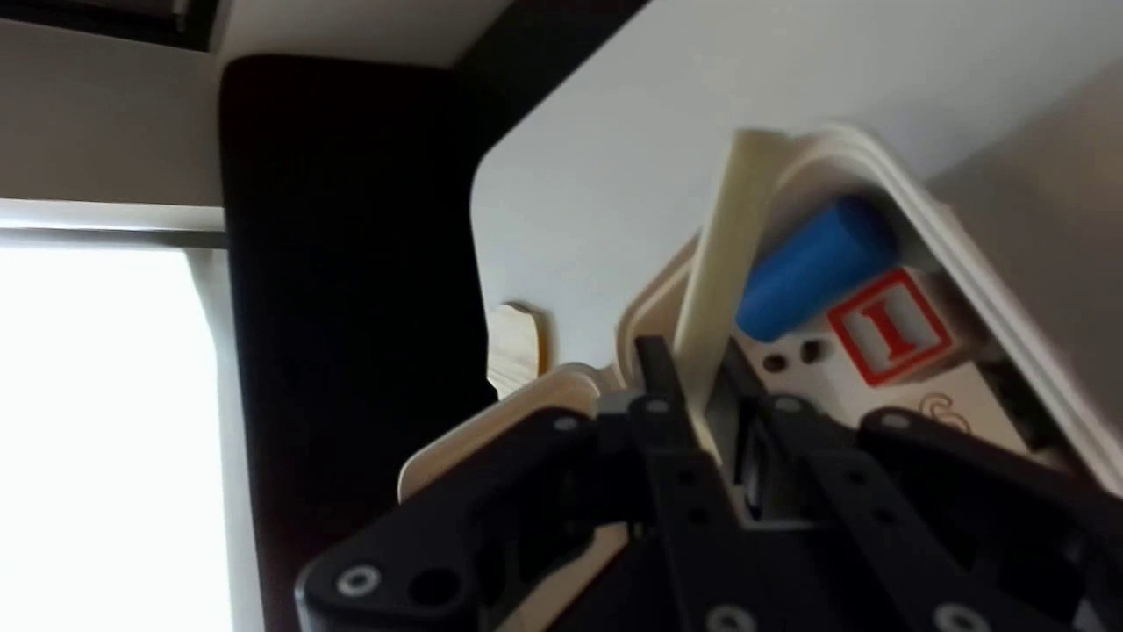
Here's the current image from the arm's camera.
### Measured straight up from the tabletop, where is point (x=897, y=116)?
About 0.00 metres.

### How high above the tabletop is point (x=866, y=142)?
About 0.04 metres.

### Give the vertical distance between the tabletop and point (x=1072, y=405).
About 0.04 metres.

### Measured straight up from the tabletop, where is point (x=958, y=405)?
About 0.03 metres.

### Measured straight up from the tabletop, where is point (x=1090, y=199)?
About 0.00 metres.

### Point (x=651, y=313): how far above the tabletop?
About 0.04 metres.

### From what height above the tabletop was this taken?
About 0.23 metres.

